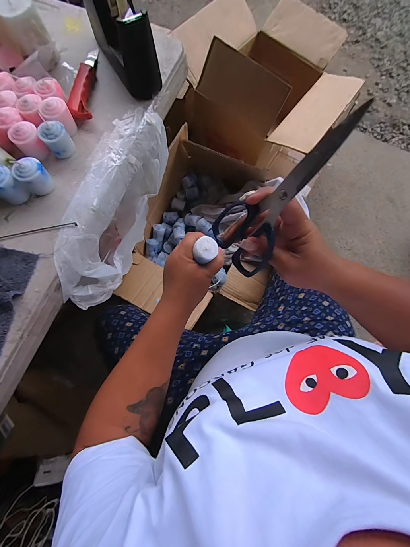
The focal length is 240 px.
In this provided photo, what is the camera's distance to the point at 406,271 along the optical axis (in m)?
1.11

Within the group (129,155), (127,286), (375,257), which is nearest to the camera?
(129,155)

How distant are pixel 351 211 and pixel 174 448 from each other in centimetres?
134.8

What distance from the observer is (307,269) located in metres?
0.24

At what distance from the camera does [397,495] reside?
145 mm

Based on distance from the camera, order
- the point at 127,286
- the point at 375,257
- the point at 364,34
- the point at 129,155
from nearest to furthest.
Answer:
the point at 129,155, the point at 127,286, the point at 375,257, the point at 364,34

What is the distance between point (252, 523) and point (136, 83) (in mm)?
537

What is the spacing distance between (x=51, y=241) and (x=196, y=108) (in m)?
0.67

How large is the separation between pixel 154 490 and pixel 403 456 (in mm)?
172

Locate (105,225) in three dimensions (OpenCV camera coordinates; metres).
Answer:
(-0.163, -0.078, 0.396)

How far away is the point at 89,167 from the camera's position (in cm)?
37.8

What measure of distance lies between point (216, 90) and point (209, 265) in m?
0.60

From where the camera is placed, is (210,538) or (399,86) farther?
(399,86)

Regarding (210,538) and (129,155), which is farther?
(129,155)

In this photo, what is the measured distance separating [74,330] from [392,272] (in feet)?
4.65

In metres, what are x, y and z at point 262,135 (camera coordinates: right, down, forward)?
(0.161, -0.389, 0.675)

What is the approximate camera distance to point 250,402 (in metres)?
0.22

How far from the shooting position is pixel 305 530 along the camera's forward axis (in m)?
0.14

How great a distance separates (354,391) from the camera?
0.20 meters

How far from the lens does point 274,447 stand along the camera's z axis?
180 mm

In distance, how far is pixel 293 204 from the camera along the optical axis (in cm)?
23.3

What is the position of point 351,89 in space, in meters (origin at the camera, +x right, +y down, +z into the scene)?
(0.428, -0.537, 0.700)

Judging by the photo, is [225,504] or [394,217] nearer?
[225,504]
